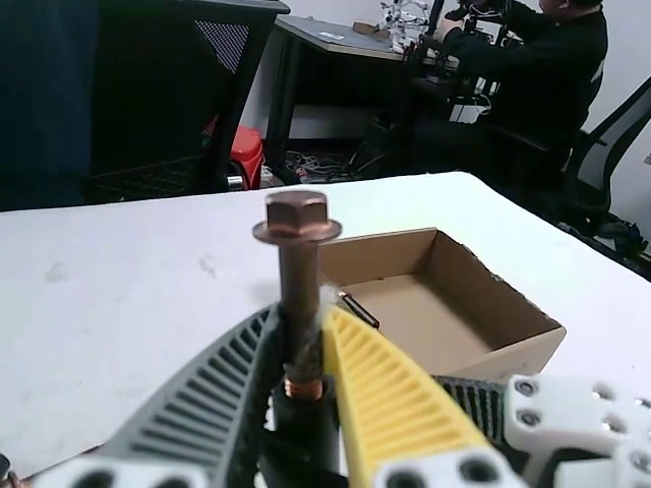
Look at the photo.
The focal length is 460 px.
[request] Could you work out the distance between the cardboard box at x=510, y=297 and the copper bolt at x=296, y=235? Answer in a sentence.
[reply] My estimate is 29.2 cm.
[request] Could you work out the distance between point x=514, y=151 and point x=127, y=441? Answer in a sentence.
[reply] My estimate is 157.2 cm.
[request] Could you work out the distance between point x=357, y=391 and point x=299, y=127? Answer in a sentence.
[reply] My estimate is 201.9 cm.
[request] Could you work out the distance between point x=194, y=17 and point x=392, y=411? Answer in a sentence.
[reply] My estimate is 46.6 cm.
